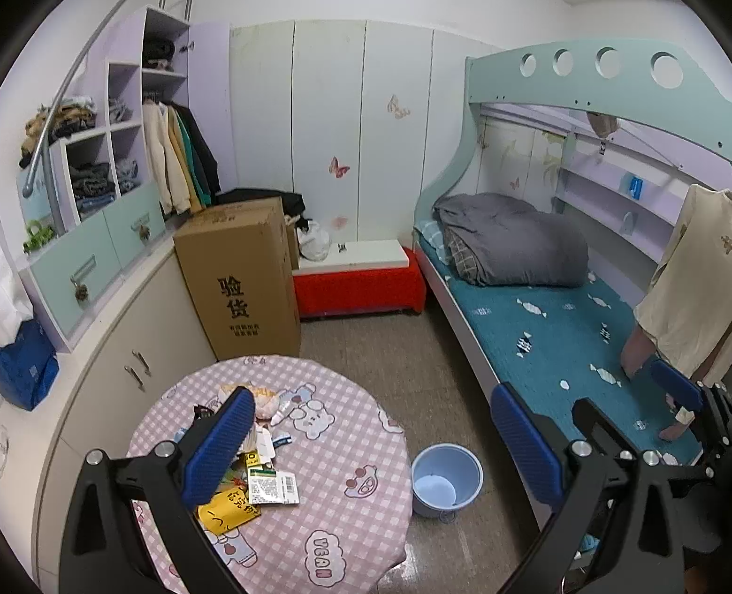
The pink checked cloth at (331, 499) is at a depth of 38 centimetres.
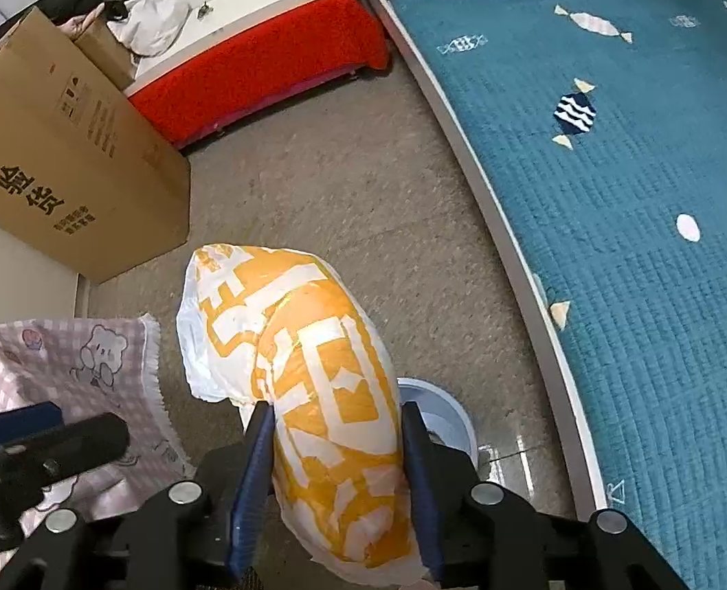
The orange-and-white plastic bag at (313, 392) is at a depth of 10 centimetres.
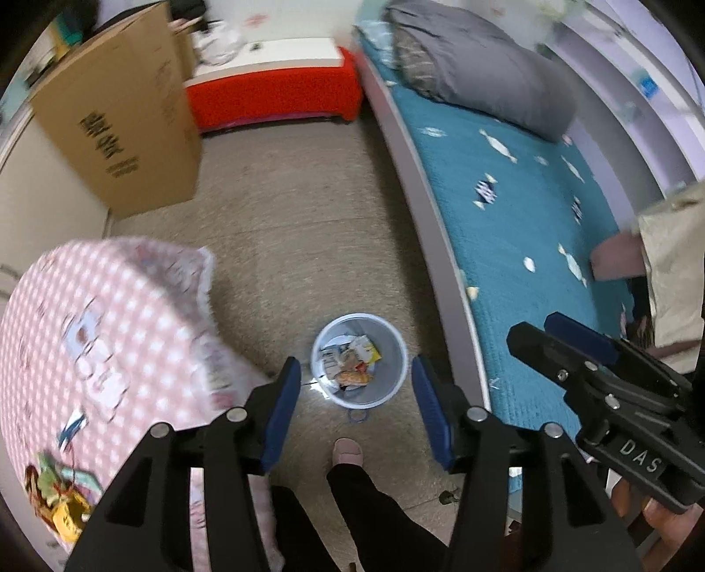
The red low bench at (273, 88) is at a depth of 88 centimetres.
